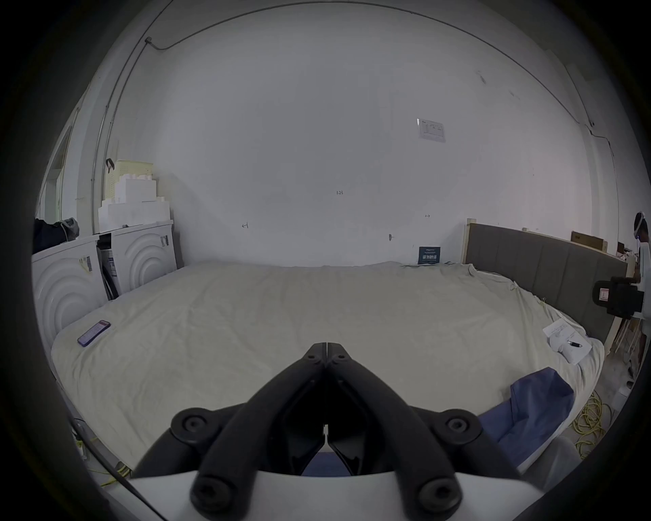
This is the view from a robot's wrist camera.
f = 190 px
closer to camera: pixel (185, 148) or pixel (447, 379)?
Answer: pixel (447, 379)
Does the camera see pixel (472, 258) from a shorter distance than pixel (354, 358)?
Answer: Nope.
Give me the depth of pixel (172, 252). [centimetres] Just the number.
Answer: 114.4
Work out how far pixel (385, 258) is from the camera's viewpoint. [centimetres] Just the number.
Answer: 126.4
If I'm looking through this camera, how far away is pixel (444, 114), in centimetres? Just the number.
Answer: 98.0
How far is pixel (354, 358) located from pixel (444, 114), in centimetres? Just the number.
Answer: 165.9
